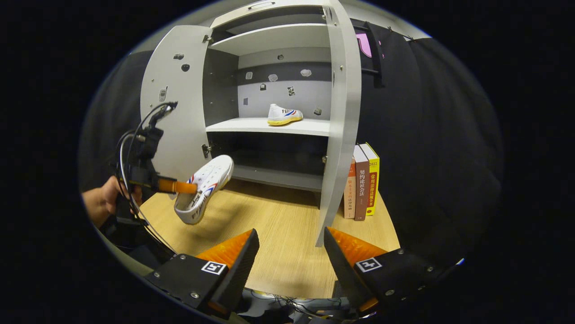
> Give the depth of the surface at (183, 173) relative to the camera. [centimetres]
~42.5 centimetres
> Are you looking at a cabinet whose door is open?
Yes, the cabinet's door is open.
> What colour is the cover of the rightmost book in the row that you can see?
Yellow
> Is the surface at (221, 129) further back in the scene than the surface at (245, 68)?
No
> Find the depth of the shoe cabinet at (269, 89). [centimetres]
~61.0 centimetres
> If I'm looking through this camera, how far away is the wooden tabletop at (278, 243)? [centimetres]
~40.8 centimetres
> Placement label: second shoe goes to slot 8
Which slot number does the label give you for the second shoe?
Slot 8
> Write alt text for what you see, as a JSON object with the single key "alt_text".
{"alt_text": "Fisheye view of an open cabinet on a wooden surface, with one shoe on a shelf and another held by a gripper on the left."}
